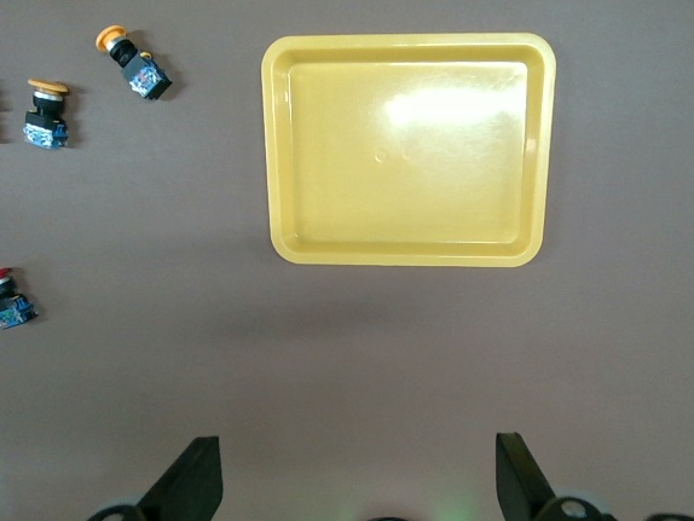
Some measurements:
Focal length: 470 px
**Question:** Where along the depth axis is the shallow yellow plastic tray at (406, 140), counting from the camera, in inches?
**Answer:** 22 in.

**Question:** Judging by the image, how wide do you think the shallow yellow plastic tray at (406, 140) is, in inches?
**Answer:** 13 in.

